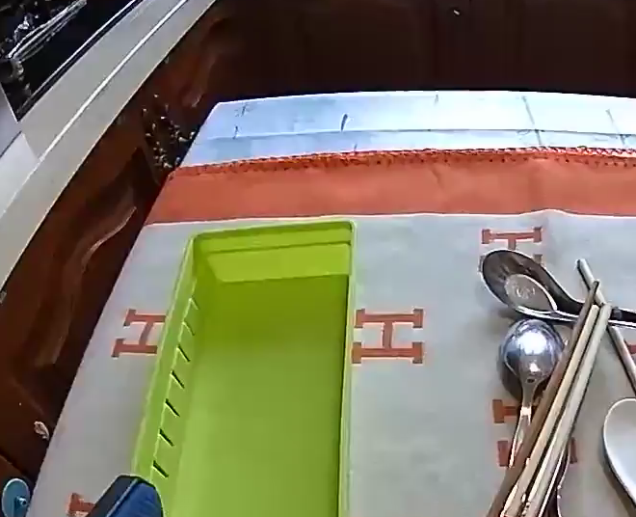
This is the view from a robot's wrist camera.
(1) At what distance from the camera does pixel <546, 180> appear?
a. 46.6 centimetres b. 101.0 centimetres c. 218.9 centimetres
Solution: a. 46.6 centimetres
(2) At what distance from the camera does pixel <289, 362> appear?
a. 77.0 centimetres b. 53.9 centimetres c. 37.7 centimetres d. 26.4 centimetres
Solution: c. 37.7 centimetres
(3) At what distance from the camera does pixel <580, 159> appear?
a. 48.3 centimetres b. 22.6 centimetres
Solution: a. 48.3 centimetres
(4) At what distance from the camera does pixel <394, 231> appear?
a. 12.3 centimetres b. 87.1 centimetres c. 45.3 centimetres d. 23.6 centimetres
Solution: c. 45.3 centimetres
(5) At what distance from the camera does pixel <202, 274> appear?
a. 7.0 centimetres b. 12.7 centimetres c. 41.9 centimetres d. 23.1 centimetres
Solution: c. 41.9 centimetres
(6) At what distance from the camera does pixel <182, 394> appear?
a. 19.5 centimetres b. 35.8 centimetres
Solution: b. 35.8 centimetres
